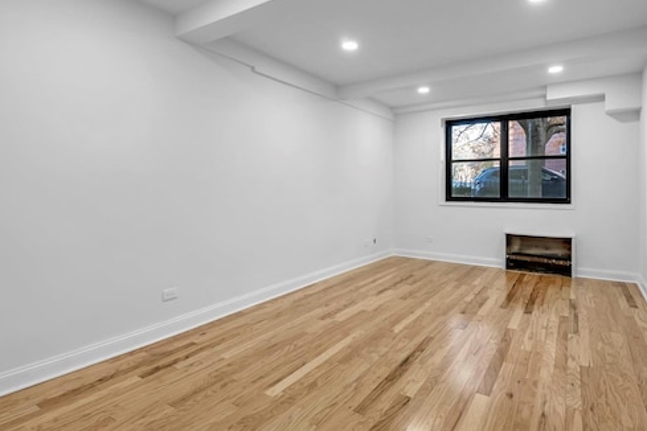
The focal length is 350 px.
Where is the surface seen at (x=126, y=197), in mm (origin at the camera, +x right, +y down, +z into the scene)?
(-1489, -152, 2858)

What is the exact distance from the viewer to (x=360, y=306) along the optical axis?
369 cm

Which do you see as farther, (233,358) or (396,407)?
(233,358)

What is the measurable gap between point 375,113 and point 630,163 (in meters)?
3.63

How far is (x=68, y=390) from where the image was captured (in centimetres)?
242

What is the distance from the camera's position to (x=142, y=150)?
2922mm

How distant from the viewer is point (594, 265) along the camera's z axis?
14.7ft

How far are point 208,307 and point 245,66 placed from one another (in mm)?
2423

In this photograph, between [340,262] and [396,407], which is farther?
[340,262]

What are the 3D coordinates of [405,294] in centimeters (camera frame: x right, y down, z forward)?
(97, 90, 404)

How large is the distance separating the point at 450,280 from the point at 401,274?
0.70m

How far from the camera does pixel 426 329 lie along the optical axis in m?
3.03

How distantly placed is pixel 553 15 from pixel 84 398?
4.32 meters

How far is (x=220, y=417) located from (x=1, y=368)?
143 centimetres

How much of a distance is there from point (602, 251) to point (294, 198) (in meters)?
4.18

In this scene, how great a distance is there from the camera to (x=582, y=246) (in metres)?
4.55

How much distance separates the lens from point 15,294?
7.95 feet

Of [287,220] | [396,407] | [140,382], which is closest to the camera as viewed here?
[396,407]

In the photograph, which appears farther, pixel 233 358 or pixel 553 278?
pixel 553 278

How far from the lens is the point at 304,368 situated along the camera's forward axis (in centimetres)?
251

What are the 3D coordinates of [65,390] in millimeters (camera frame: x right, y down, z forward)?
(-1558, 1061, 2418)

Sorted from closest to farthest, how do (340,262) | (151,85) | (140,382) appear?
(140,382) → (151,85) → (340,262)

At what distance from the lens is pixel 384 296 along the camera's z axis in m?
3.97
